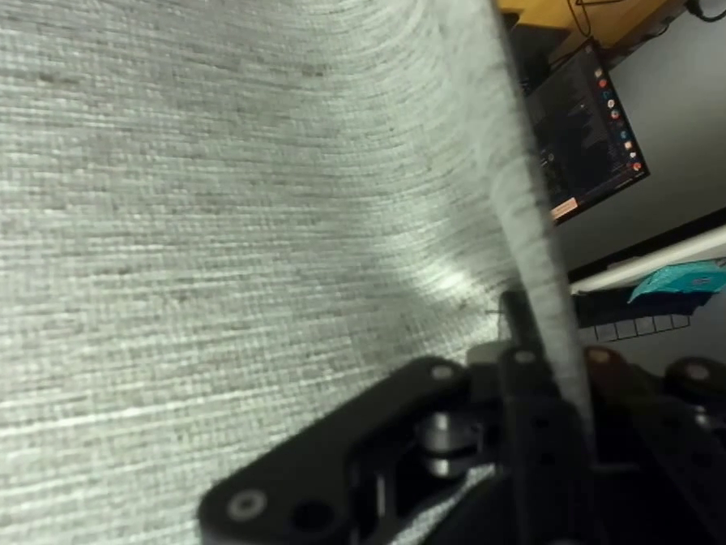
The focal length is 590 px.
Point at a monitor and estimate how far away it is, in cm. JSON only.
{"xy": [587, 131], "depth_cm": 125.4}
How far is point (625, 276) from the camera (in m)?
1.139
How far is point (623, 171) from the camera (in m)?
1.183
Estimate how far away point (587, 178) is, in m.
1.274
